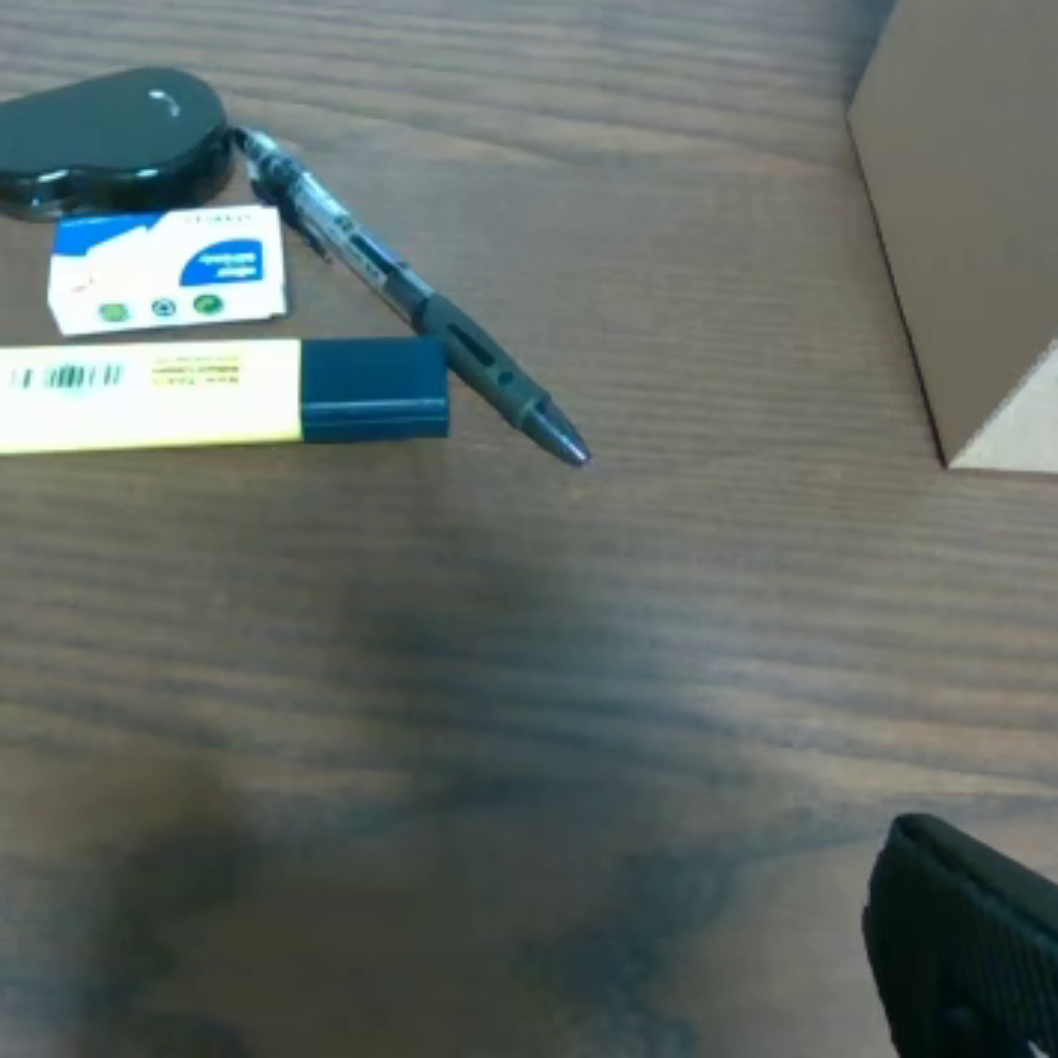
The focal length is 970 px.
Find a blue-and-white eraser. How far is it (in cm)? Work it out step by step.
Pixel: (156, 269)
Endpoints: (53, 277), (282, 262)
Span in the image = sqrt((282 - 53)^2 + (277 - 262)^2) = 229 px
Physical span ≈ 5.5 cm
Distance = focal length * physical span / span in the image = 970 * 5.5 / 229 = 23.3 cm
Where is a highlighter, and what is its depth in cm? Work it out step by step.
Pixel: (117, 397)
Endpoints: (188, 344), (191, 445)
Span in the image = sqrt((191 - 188)^2 + (445 - 344)^2) = 101 px
Physical span ≈ 2.4 cm
Distance = focal length * physical span / span in the image = 970 * 2.4 / 101 = 23.0 cm
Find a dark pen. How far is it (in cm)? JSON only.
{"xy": [287, 189], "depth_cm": 26.0}
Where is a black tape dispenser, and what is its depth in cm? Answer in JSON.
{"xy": [108, 144], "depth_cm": 25.3}
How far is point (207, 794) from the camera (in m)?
0.186
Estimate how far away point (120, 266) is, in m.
0.233
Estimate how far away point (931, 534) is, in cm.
22.0
